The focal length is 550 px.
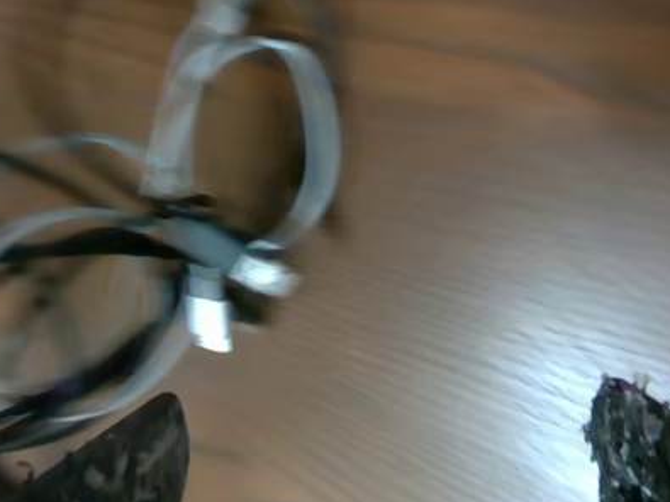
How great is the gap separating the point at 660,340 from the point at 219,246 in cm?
18.1

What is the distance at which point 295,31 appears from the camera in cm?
20.5

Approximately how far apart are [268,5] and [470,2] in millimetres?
87

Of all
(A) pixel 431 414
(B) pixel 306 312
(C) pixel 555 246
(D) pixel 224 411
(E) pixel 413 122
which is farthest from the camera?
(D) pixel 224 411

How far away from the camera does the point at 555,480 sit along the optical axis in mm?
171

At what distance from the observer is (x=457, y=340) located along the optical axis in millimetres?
186

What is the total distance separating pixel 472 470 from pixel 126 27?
257 millimetres

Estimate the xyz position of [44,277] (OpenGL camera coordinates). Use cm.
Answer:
(-21.0, -1.9, -41.5)

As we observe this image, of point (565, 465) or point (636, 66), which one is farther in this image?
point (565, 465)

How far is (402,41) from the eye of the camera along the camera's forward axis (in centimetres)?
17.6

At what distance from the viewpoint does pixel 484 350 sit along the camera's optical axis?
7.06 inches

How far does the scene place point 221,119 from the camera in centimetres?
24.5

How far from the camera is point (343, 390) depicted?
0.749 feet

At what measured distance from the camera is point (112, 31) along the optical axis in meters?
0.287

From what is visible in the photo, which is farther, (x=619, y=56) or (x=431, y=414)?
(x=431, y=414)

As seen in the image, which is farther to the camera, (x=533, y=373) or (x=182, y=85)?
(x=182, y=85)

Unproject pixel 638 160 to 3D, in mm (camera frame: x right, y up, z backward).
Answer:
(79, 23, -136)

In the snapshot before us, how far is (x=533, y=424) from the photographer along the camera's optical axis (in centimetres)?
17.3

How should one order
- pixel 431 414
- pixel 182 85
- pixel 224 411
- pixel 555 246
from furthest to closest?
1. pixel 224 411
2. pixel 182 85
3. pixel 431 414
4. pixel 555 246

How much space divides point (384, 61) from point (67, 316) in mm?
321

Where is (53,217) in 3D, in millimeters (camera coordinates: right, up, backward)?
(-189, 22, -384)

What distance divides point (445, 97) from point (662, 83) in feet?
0.203

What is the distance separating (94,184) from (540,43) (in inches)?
10.79
